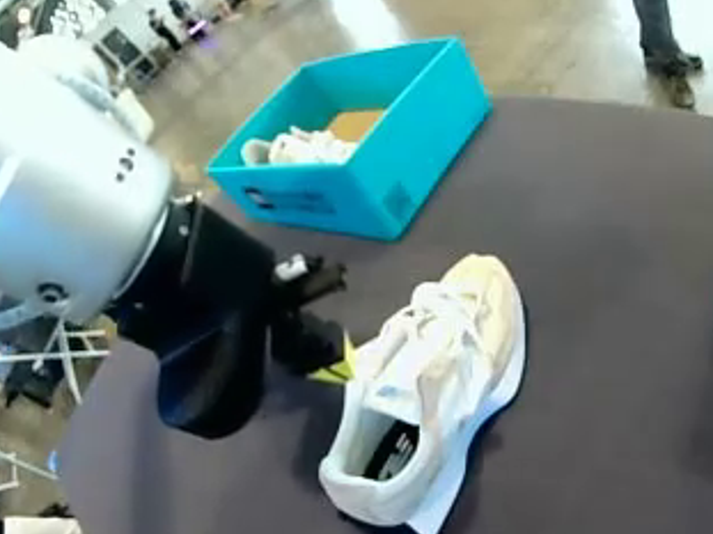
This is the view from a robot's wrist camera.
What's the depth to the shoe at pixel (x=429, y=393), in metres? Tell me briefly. The shoe at pixel (x=429, y=393) is at a depth of 0.360 m.
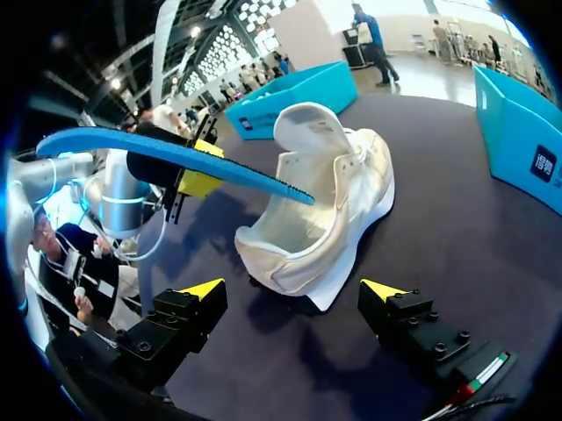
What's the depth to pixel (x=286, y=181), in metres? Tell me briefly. Pixel (x=286, y=181) is at a depth of 0.205 m.
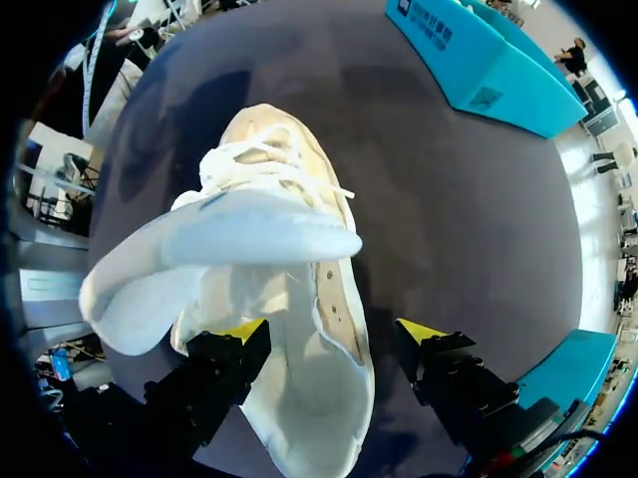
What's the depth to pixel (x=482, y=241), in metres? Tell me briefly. Pixel (x=482, y=241) is at a depth of 0.191 m.
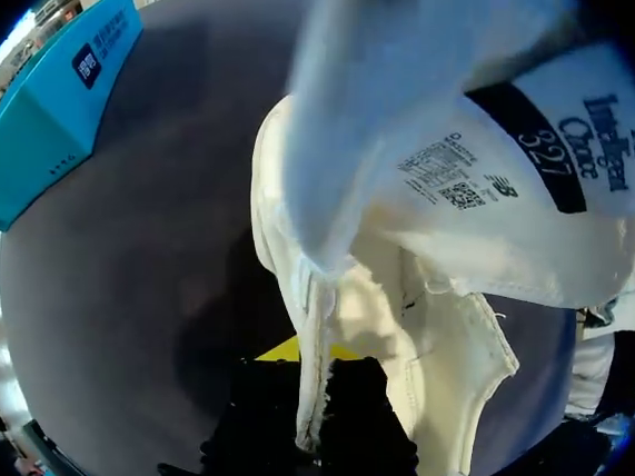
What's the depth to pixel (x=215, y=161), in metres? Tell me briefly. Pixel (x=215, y=161) is at a depth of 0.174 m.
